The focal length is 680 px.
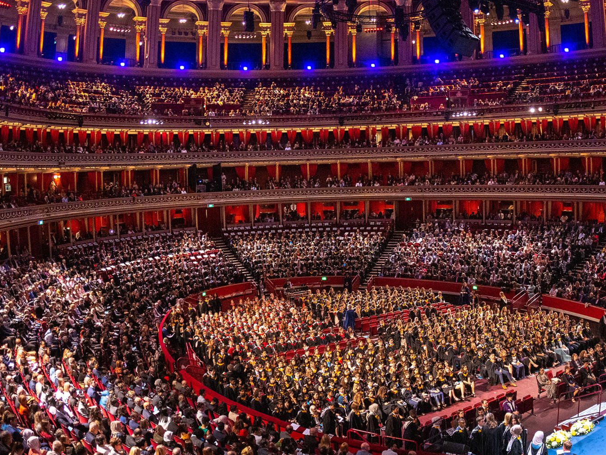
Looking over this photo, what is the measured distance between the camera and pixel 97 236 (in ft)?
120

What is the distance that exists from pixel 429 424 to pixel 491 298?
14479 millimetres

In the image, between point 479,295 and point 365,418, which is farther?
point 479,295

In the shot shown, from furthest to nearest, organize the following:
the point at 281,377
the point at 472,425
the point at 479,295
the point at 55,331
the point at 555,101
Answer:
the point at 555,101 → the point at 479,295 → the point at 55,331 → the point at 281,377 → the point at 472,425

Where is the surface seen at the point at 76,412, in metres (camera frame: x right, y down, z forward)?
(-4.45, 3.71, 14.71)

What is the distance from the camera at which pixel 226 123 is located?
135 ft

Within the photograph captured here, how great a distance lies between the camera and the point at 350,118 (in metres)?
40.8

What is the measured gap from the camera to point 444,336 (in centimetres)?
2011

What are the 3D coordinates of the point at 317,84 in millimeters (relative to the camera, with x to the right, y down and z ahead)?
(1123, -9279, 43919)

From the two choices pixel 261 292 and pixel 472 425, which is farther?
pixel 261 292

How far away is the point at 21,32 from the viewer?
38311 mm

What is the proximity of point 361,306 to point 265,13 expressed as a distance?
1000 inches

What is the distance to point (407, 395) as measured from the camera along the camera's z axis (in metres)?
15.7

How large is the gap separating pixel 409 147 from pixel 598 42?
12319mm

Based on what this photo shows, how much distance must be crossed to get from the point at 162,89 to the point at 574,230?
1017 inches

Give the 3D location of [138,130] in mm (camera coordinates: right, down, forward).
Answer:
(-8961, -5478, 39790)

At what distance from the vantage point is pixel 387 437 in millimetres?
13276

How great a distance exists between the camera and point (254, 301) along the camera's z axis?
2826cm

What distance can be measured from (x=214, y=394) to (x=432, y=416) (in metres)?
5.69

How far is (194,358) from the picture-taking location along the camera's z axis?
67.8 ft

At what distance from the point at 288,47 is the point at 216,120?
7.82 meters

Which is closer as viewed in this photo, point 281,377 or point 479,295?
point 281,377

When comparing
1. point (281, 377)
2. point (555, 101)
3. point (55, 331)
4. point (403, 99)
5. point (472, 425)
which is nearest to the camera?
point (472, 425)
